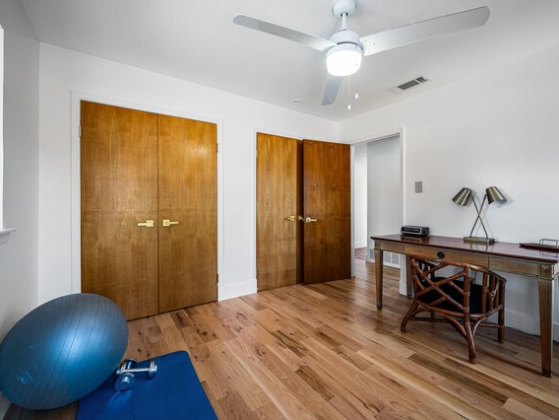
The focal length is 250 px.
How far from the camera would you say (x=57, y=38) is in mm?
2095

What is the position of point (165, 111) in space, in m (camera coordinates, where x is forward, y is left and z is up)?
(2.68, 1.20, 1.03)

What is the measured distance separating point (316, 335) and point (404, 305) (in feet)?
4.23

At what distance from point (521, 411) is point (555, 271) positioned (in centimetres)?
95

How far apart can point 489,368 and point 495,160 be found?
187cm

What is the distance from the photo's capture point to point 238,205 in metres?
3.19

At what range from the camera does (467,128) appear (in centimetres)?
268

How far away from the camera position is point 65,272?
7.30ft

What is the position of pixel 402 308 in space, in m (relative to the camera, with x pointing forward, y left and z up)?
(2.80, -1.36, -1.08)

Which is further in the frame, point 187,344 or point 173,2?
point 187,344

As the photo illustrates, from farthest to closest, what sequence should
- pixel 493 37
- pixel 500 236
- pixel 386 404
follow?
pixel 500 236 > pixel 493 37 > pixel 386 404

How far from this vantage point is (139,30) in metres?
1.98

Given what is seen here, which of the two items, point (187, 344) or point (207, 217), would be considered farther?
point (207, 217)

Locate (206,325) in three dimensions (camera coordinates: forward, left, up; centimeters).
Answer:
(242, 70, -110)

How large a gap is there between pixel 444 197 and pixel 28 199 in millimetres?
3853

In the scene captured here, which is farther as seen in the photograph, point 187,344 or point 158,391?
point 187,344

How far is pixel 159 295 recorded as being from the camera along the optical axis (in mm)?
2653

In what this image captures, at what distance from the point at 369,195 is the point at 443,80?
108 inches

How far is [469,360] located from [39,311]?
280cm

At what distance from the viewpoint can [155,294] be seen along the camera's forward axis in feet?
8.61

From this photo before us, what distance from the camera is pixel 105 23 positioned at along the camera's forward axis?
1.91 m

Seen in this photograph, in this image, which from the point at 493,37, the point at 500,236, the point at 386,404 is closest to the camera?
the point at 386,404

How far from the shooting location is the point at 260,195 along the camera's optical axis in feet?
11.0
